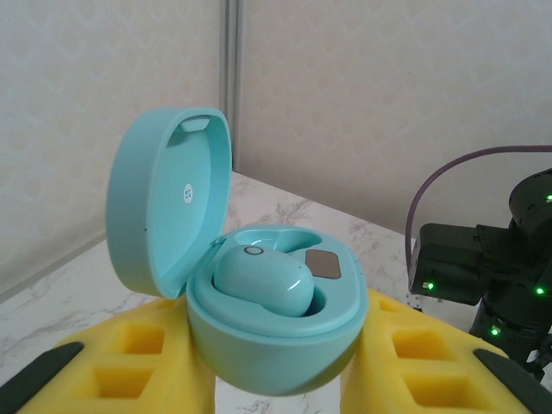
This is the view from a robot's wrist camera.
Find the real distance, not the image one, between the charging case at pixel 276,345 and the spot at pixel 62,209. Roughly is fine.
0.56 metres
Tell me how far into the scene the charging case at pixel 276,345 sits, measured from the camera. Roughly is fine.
0.06 metres
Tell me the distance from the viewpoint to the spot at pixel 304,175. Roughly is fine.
0.80 metres
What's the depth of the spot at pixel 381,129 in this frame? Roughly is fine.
0.66 metres
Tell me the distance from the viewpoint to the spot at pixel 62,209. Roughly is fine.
0.52 metres
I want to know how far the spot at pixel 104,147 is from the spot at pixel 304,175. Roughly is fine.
0.43 metres
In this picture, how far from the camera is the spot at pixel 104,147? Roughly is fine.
0.54 metres
